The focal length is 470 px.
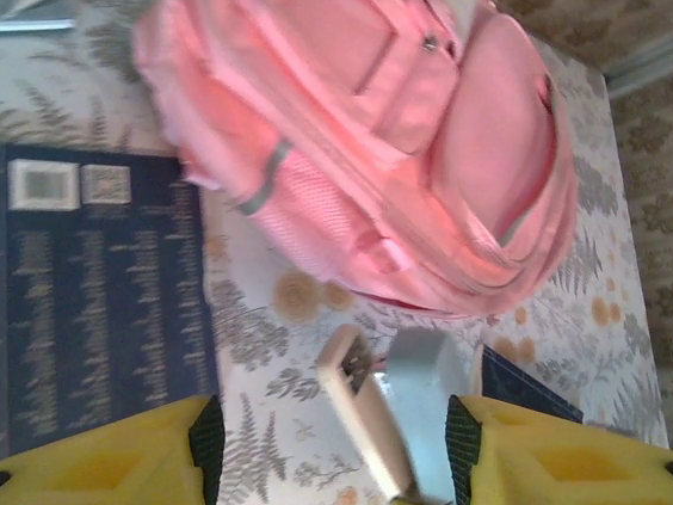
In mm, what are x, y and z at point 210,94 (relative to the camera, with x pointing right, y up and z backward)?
(-72, 91, -264)

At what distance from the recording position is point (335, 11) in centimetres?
29.6

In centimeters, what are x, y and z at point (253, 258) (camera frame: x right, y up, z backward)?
(-6.4, -0.5, -35.7)

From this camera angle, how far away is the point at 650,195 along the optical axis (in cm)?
78.1

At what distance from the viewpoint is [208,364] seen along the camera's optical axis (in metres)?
0.30

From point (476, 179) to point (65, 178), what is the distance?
0.28m

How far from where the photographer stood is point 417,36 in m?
0.33

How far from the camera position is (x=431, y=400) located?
216mm

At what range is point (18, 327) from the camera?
257 mm

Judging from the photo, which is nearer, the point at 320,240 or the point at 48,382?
the point at 48,382

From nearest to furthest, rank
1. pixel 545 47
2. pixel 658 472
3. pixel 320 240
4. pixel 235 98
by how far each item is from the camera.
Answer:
pixel 658 472 < pixel 235 98 < pixel 320 240 < pixel 545 47

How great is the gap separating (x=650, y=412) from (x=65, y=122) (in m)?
0.78

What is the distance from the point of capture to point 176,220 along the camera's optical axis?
0.32 meters

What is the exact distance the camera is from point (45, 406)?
258mm

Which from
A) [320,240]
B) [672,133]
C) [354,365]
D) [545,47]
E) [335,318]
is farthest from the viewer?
[672,133]

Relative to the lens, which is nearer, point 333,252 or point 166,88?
point 166,88

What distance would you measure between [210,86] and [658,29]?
30.80 inches

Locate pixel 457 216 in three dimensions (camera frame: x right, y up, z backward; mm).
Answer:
(88, 26, -339)

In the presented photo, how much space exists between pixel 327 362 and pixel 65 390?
0.512 feet

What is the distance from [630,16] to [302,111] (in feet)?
2.22

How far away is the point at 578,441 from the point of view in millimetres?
72

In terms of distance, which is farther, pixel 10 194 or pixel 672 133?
pixel 672 133

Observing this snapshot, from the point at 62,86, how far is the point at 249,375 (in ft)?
0.77
